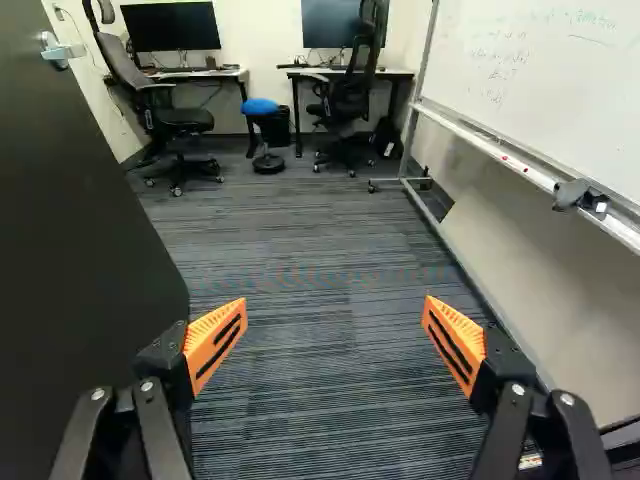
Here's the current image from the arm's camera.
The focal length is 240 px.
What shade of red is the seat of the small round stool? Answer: It's blue, not red.
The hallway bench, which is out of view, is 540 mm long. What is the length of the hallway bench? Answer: The hallway bench is 540 mm long.
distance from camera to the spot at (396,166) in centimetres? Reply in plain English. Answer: From the look of it, the spot at (396,166) is 248cm from the camera.
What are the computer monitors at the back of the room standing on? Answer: On the desks.
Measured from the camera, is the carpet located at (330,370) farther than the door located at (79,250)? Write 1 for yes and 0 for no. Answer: 1
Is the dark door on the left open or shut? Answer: The door is open.
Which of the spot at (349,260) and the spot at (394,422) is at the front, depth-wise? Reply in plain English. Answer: Comparing the spot at (349,260) with the spot at (394,422), the nearer to the camera is the spot at (394,422).
